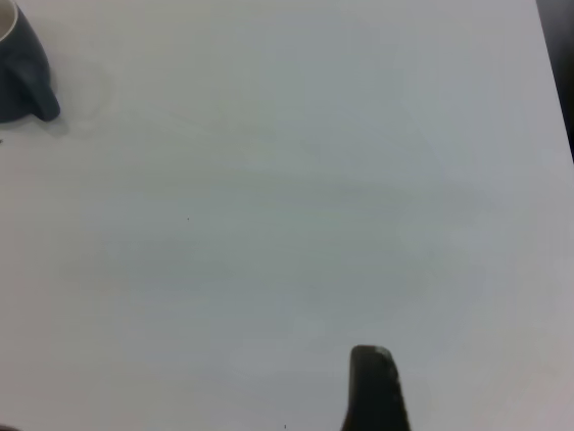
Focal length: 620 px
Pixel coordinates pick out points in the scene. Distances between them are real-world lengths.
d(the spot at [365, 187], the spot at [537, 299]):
0.165 m.
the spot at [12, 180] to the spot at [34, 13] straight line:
0.197 m.
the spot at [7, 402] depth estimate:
0.444 m.
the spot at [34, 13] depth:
0.626 m.
